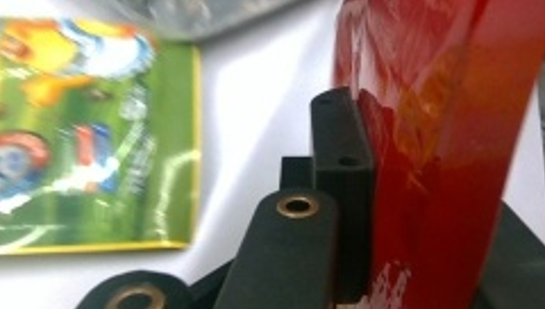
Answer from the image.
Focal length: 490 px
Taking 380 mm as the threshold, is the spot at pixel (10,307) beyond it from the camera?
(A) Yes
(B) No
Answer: (B)
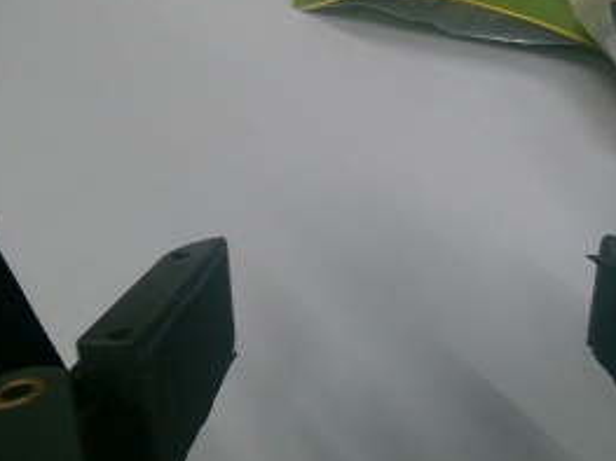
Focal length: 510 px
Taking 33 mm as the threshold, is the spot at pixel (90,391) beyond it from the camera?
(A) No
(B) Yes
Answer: (B)
